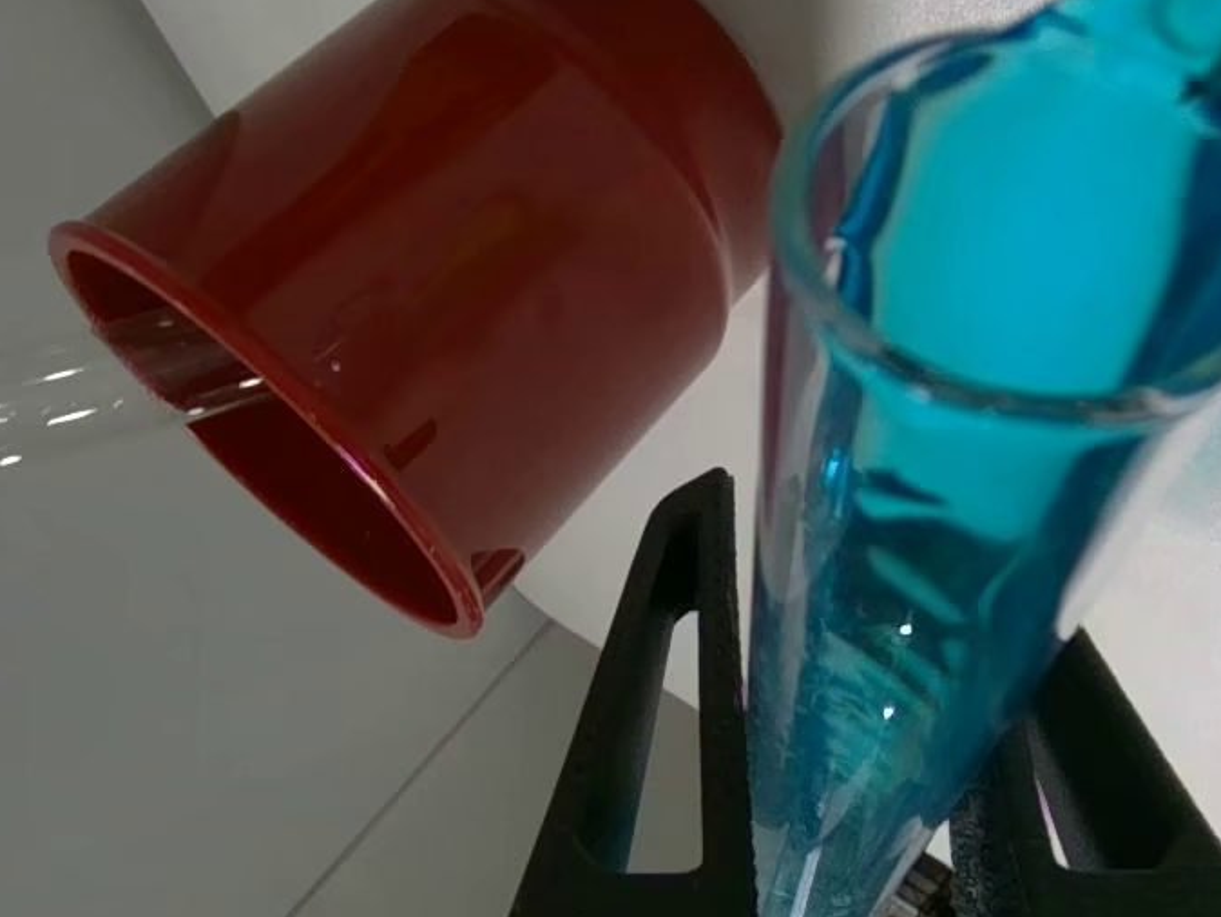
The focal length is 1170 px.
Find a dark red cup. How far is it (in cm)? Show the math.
Position in the image: (457, 270)
Edges: (291, 64), (651, 424)
Size in pixels = √((651 - 291)² + (424 - 64)²) = 509 px
True size ≈ 7.3 cm
Depth = focal length × true size / size in pixels = 1170 × 7.3 / 509 = 16.8 cm
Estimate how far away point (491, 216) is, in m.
0.16
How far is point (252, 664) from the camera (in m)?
0.45
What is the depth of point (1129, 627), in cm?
23.7
